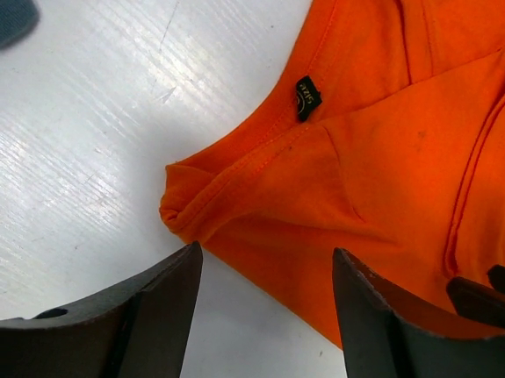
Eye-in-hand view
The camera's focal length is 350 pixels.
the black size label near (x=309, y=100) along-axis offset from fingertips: 0.08 m
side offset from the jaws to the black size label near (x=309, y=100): right 0.02 m
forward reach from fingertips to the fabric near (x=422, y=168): 0.08 m
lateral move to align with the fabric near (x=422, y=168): right 0.09 m
